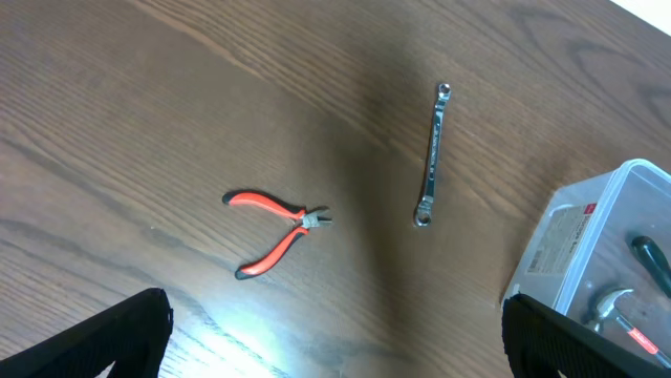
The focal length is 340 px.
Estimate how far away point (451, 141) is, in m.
0.392
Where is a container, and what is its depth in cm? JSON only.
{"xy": [579, 263], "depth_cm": 28.0}
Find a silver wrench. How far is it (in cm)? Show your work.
Position in the image: (423, 211)
Endpoints: (421, 226), (444, 83)
Size in the image = sqrt((444 - 421)**2 + (226 - 83)**2) = 145 px
Real size ~ 17.1 cm
Depth = focal length * real size / size in the image = 340 * 17.1 / 145 = 40.1 cm
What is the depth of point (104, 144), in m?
0.340
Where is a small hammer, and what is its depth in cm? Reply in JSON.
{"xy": [606, 313], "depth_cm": 36.8}
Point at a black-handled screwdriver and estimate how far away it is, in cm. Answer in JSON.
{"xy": [648, 253], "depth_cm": 38.2}
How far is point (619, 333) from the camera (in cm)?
37.4
